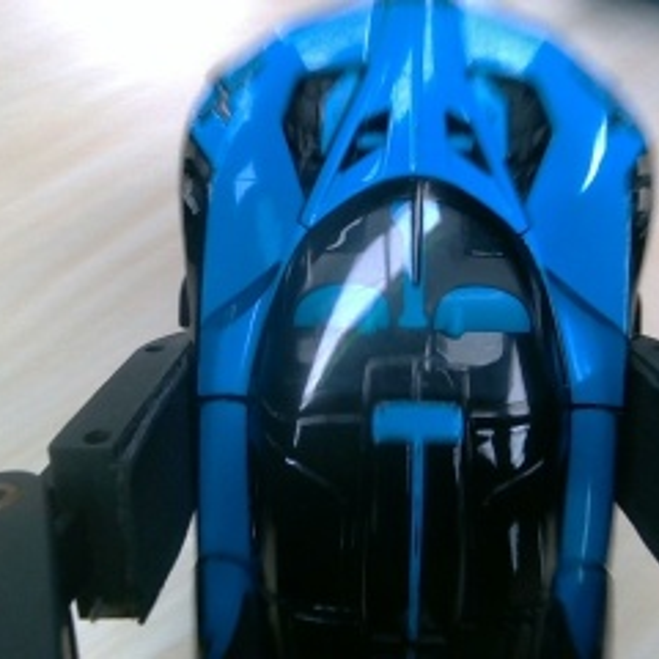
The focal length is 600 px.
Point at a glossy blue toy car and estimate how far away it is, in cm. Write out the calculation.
Location: (418, 182)
Opposite edges: (190, 328), (632, 328)
Apparent span = 632 - 190 = 442 px
Real span ≈ 6.2 cm
Distance from the camera = focal length × real span / apparent span = 600 × 6.2 / 442 = 8.4 cm
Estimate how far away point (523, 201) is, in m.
0.085
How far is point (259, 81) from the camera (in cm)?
9.2
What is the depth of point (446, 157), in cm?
8.5
